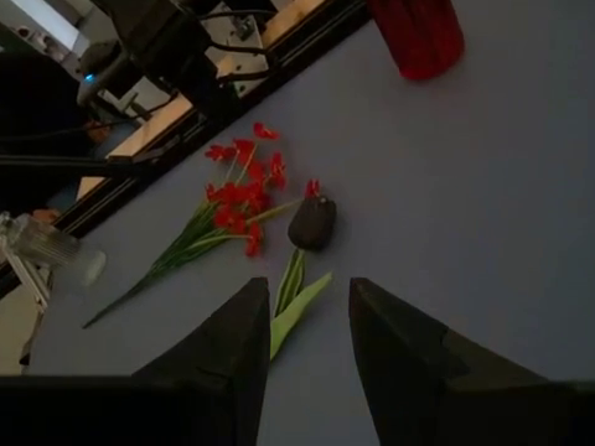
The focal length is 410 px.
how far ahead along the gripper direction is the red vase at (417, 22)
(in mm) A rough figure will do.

253 mm.

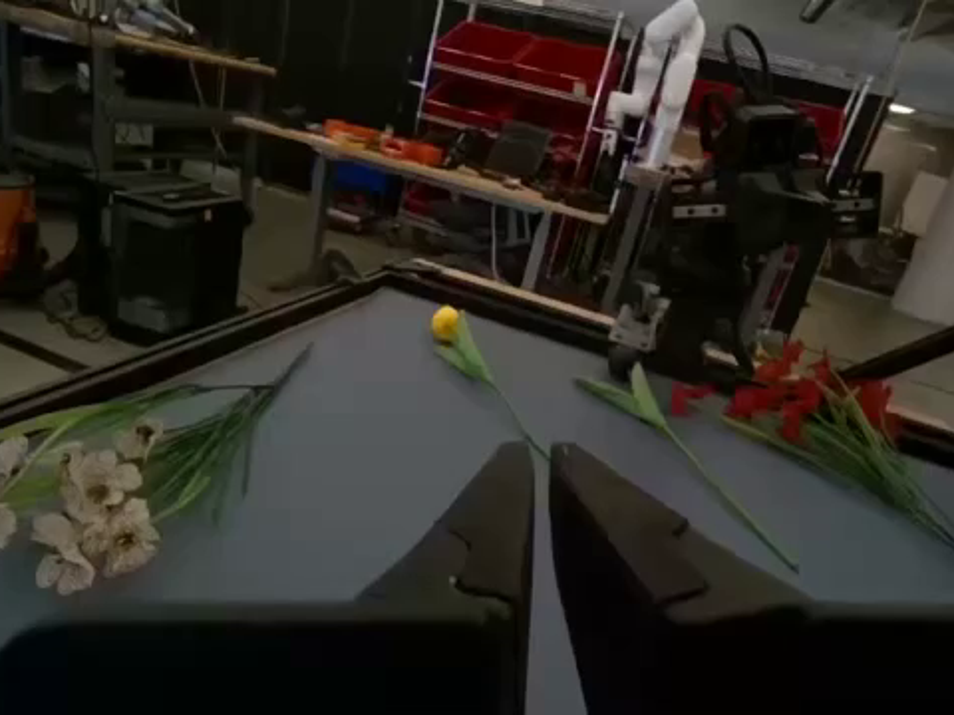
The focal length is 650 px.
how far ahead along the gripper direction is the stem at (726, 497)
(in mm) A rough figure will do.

338 mm.

